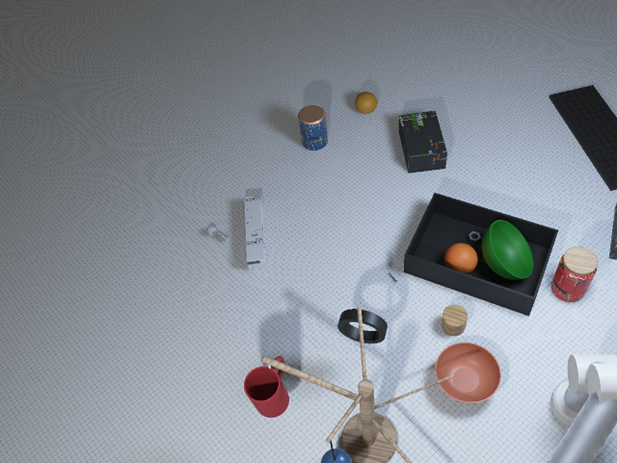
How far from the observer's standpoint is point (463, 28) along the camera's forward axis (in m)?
2.057

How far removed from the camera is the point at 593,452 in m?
1.034

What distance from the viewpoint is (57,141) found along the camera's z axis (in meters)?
1.935

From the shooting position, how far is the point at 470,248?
4.893ft

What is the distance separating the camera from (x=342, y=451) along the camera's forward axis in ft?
3.773

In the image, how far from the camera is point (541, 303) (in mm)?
1470

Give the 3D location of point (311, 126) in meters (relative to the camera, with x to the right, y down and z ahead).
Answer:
(0.009, -0.280, 1.730)

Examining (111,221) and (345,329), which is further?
(111,221)

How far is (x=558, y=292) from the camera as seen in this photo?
57.19 inches

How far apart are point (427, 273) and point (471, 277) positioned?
10.9 centimetres

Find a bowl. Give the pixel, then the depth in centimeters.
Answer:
[468, 372], 138.7 centimeters

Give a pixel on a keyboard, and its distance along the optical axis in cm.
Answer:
(591, 128), 174.1 cm

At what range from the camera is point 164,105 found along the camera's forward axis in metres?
1.981

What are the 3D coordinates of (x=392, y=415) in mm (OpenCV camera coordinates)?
(176, 384, 1353)

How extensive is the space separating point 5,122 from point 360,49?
1129 mm

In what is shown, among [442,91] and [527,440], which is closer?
[527,440]

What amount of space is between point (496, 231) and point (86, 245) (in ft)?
3.409

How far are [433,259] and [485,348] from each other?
27.2 centimetres

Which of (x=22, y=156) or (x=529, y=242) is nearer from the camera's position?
(x=529, y=242)
